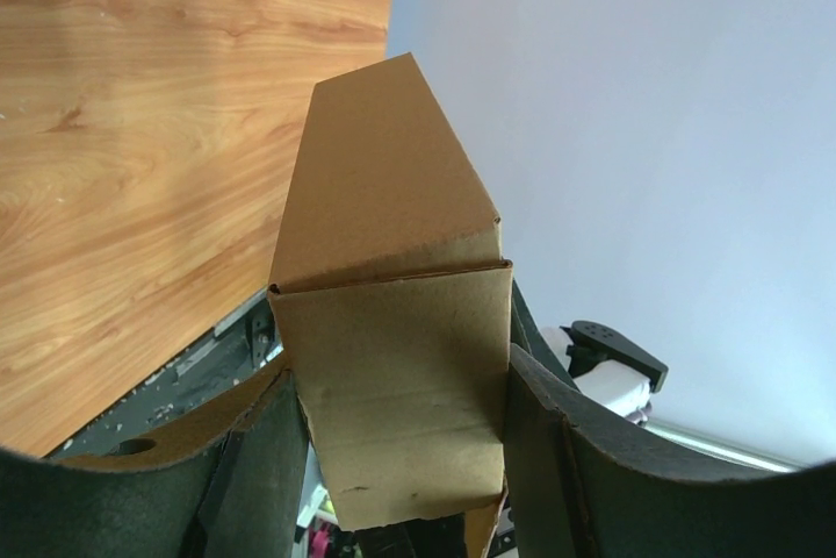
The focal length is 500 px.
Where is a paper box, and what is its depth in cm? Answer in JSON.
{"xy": [389, 293], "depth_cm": 10.2}
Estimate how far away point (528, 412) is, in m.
0.101
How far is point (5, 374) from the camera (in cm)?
27.9
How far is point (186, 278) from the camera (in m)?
0.412
